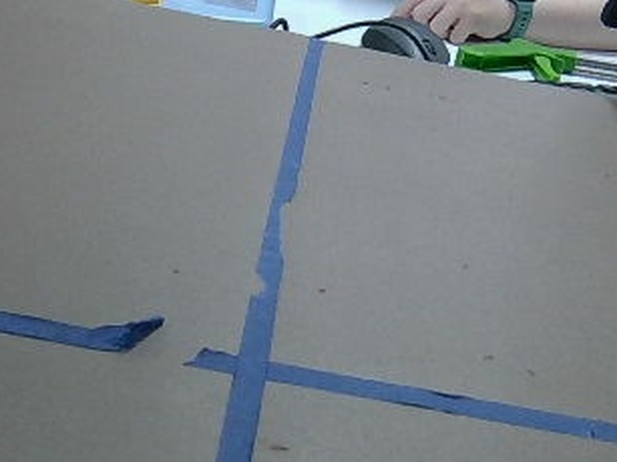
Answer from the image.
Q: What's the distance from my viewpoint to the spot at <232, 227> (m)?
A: 0.386 m
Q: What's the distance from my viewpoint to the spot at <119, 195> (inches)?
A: 15.5 in
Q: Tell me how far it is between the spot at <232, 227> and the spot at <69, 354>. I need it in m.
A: 0.114 m
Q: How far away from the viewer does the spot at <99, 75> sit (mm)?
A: 516 mm
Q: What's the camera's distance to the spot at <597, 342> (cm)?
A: 35.7 cm
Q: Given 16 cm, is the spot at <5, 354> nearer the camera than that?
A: no
